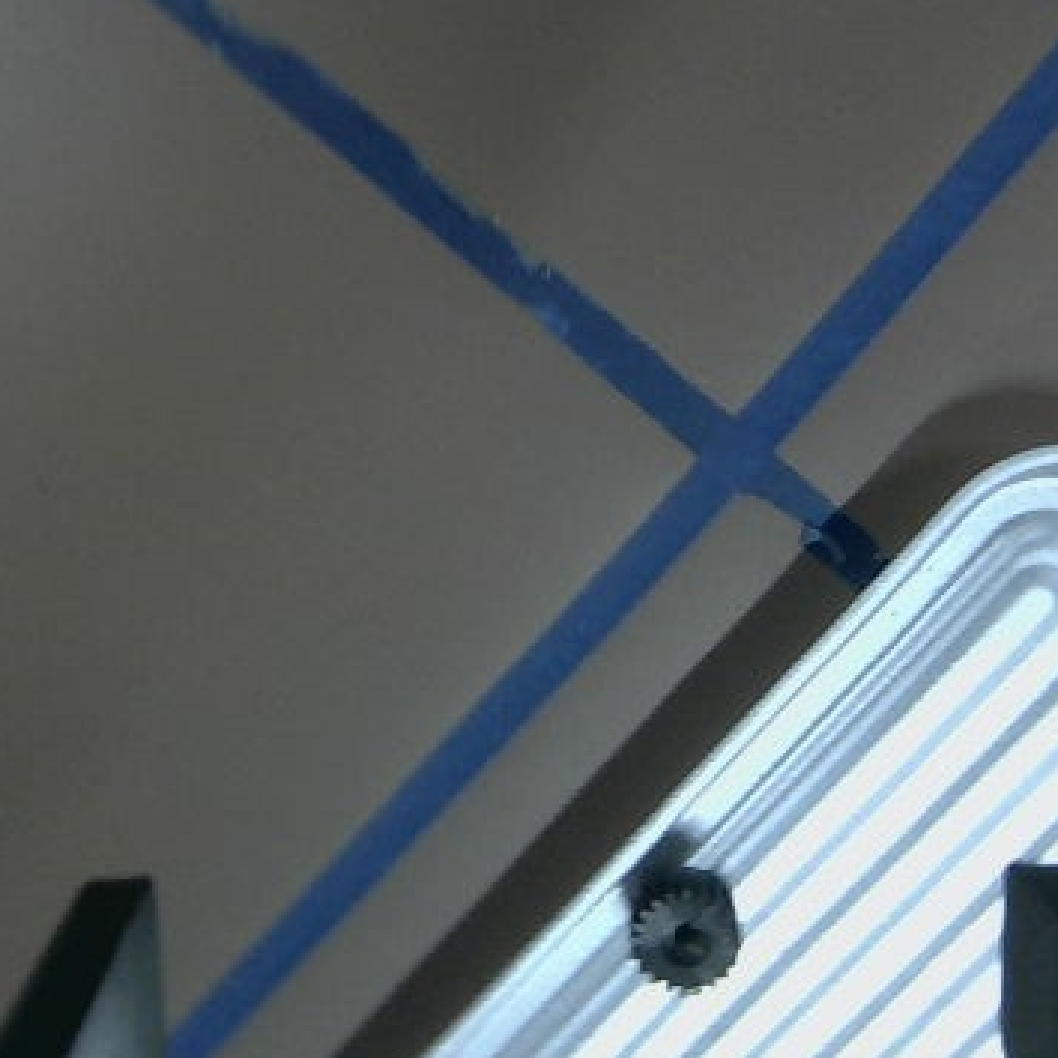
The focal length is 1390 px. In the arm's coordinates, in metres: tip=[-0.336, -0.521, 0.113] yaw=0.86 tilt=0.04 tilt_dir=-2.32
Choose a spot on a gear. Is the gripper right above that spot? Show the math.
Gear: at (685, 939)
Going straight down, the gripper lands at: (556, 633)
Gap right in the picture ≈ 0.024 m
Gap up in the picture ≈ -0.059 m
Picture right, in the arm's axes = (cos(yaw), sin(yaw)) = (cos(0.86), sin(0.86)) = (0.652, 0.758)
Picture up, in the arm's axes = (-sin(yaw), cos(yaw)) = (-0.758, 0.652)
Move = gap right × picture right + gap up × picture up = 0.024 × (0.652, 0.758) + (-0.059) × (-0.758, 0.652) = (0.060, -0.020) m
Goal = tip + move = (-0.336, -0.521) + (0.060, -0.020) = (-0.276, -0.541) m
Length of the move = √(0.060² + (-0.020)²) = 0.063 m
Lined up (within 0.02 m)? 0.063 ≥ 0.02, so no
